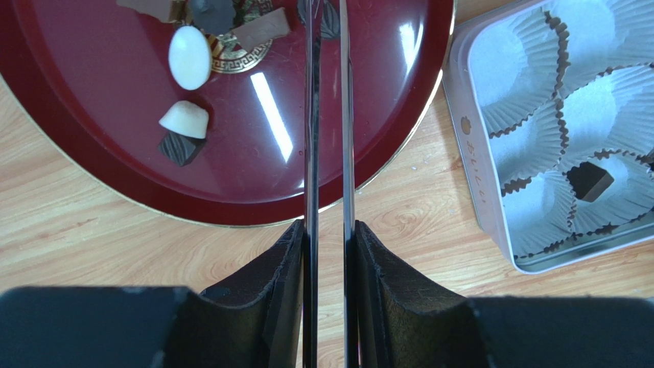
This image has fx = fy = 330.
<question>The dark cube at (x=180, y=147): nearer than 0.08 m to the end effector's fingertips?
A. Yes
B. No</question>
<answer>B</answer>
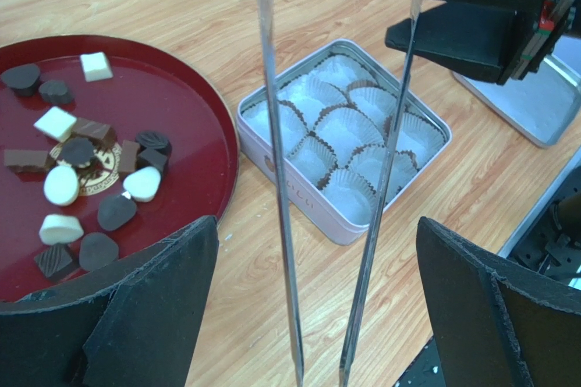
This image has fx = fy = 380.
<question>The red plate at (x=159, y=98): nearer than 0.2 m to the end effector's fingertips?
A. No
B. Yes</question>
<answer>A</answer>
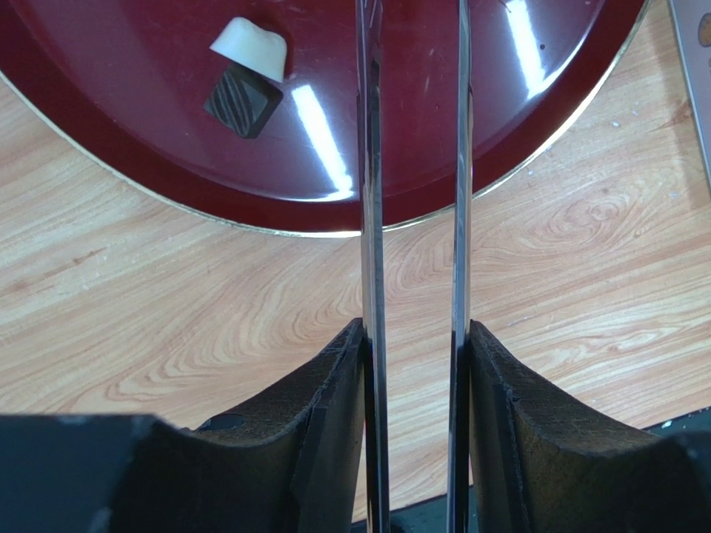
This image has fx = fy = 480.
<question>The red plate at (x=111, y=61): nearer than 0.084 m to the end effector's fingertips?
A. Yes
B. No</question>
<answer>B</answer>
